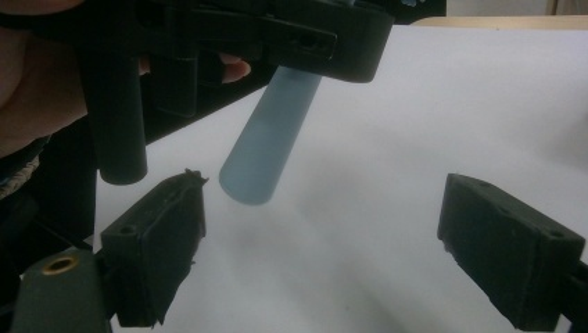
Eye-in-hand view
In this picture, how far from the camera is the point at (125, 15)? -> Approx. 9.0 centimeters
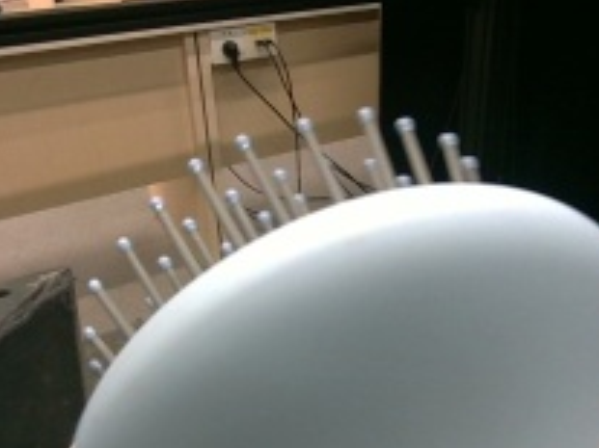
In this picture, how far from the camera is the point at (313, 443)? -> Approx. 8.5 centimeters
